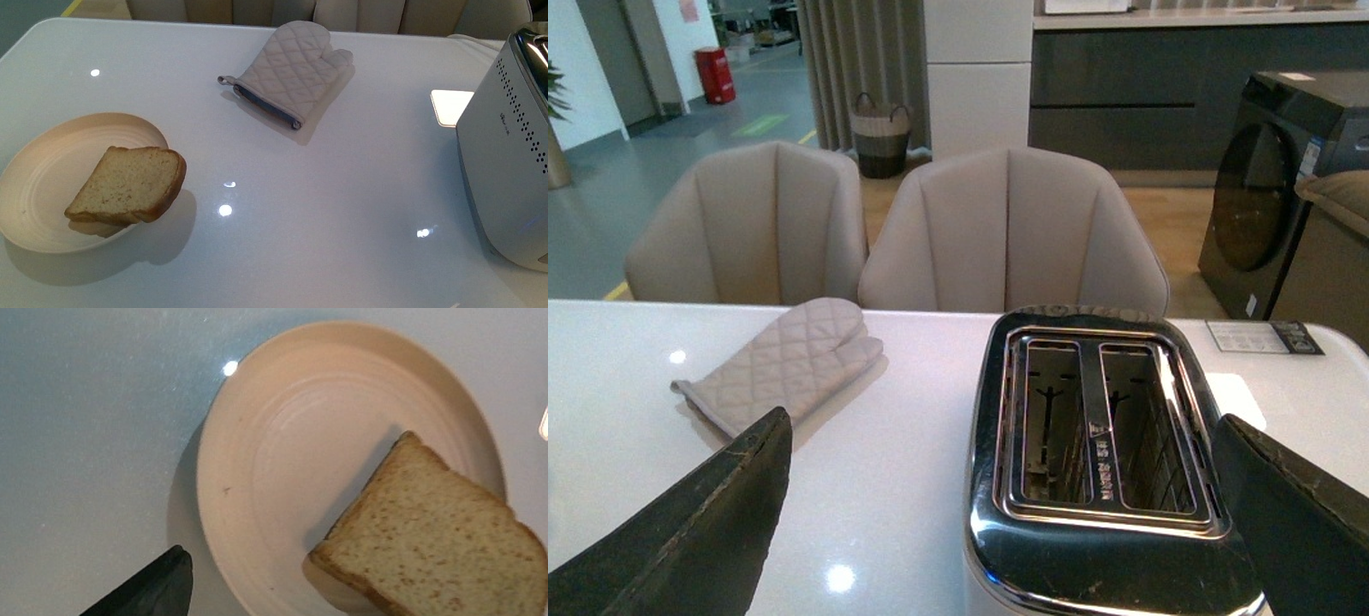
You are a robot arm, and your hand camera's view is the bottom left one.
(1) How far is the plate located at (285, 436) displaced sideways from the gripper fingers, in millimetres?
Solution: Left by 47 mm
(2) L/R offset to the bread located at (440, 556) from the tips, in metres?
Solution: Right by 0.053 m
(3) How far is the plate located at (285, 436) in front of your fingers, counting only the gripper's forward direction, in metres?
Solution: About 0.208 m
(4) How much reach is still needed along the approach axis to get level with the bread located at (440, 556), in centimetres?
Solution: About 15.8 cm
